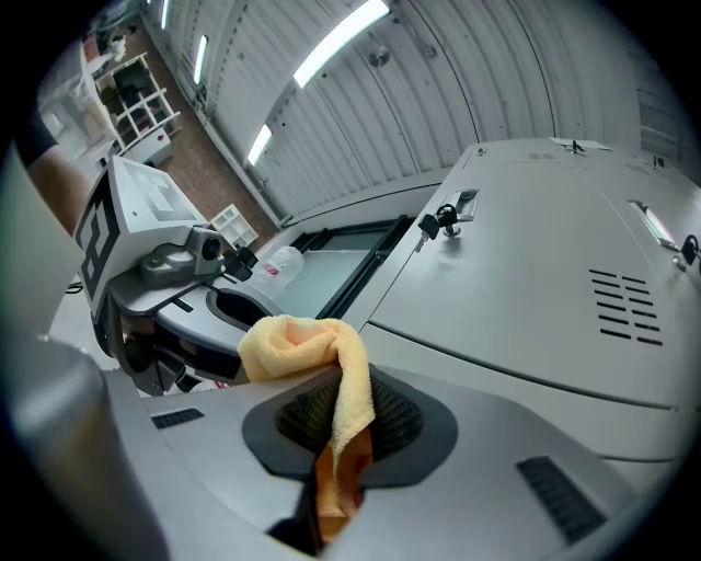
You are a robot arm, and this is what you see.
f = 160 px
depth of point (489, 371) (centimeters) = 7.4
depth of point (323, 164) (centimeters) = 259.1
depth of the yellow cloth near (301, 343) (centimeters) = 10.1
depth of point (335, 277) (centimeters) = 199.3
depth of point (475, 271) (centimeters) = 12.7
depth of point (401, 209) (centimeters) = 213.4
